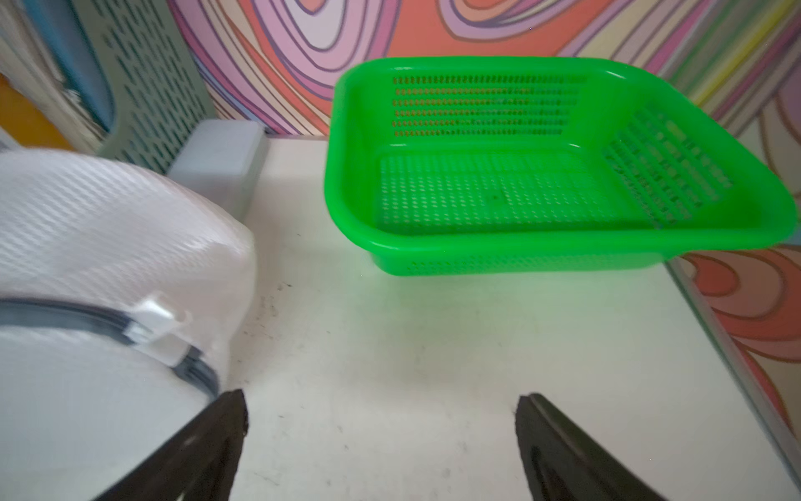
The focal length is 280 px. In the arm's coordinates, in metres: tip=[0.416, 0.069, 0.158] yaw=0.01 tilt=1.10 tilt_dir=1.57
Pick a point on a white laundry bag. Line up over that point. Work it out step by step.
White laundry bag: pixel (108, 225)
Spot straight below the gripper: (382, 444)
Offset right in the image ≈ -0.176 m
Offset up in the image ≈ 0.099 m
Image right, in the arm's axes = (cos(yaw), sin(yaw)) = (cos(0.01), sin(0.01)) = (1.000, 0.010)
Image up, in the arm's axes = (-sin(yaw), cos(yaw)) = (-0.010, 1.000)
Move = offset right * image right + offset up * image up = -0.176 * (1.000, 0.010) + 0.099 * (-0.010, 1.000) = (-0.177, 0.097) m
Target = tip + move = (0.416, 0.069) + (-0.177, 0.097) = (0.239, 0.166) m
Length of the move = sqrt((-0.177)^2 + 0.097^2) = 0.202 m
Lined up before the move (within 0.02 m)? 0.202 >= 0.02, so no
